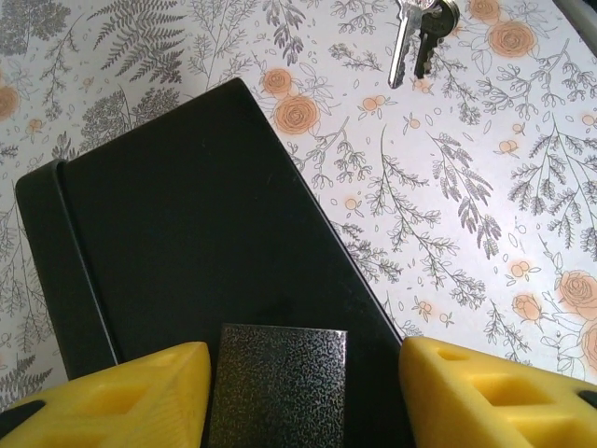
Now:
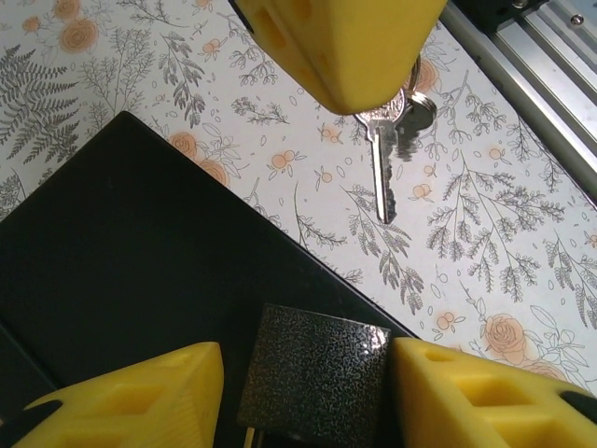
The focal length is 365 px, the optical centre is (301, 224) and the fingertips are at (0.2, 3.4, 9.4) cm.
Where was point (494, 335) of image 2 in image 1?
[569, 289]
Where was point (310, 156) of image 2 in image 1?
[400, 102]
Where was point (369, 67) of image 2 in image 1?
out of view
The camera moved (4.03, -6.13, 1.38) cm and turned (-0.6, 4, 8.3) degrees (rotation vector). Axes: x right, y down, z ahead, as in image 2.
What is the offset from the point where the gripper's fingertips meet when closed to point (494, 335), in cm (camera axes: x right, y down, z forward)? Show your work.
Match in image 1: (569, 289)
Lens distortion: small
Corrected for the turn = (569, 289) rotated by (0.6, -4, -8.3) degrees = (537, 246)
Parallax in y = 246 - 335 = -89 px
Pixels from centre = 246 - 224 = 22 px
Depth = (focal length * move down - pixels from centre * move ahead) / parallax = (365 * (-6.13) - 22 * 1.38) / (-89) = (-2237.45 - 30.36) / (-89) = -2267.81 / (-89) = 25.5 cm
Right of the camera: about 13.7 cm
Down from the camera: about 7.8 cm
From the fingertips = (right, down, depth) - fingertips = (13.7, 7.8, 25.5) - (0.2, 3.4, 9.4) = (13.5, 4.4, 16.1) cm
If I closed now, would that point be between the fingertips? no
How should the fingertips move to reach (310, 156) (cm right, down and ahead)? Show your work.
Match in image 1: (400, 102)
Lens distortion: small
Corrected for the turn = (400, 102) rotated by (0.6, -4, -8.3) degrees = (355, 88)
Parallax in y = 88 - 156 = -68 px
Pixels from centre = 88 - 224 = -136 px
Depth = (focal length * move down - pixels from centre * move ahead) / parallax = (365 * (-6.13) - (-136) * 1.38) / (-68) = (-2237.45 - (-187.68)) / (-68) = -2049.77 / (-68) = 30.1 cm
Right of the camera = (x - centre x) * depth / focal length = (310 - 301) * 30.1 / 365 = 0.7 cm
Down from the camera = (y - centre y) * depth / focal length = (156 - 224) * 30.1 / 365 = -5.6 cm
From the fingertips = (right, down, depth) - fingertips = (0.7, -5.6, 30.1) - (0.2, 3.4, 9.4) = (0.5, -9.0, 20.7) cm
If I closed now, would that point be between the fingertips? no
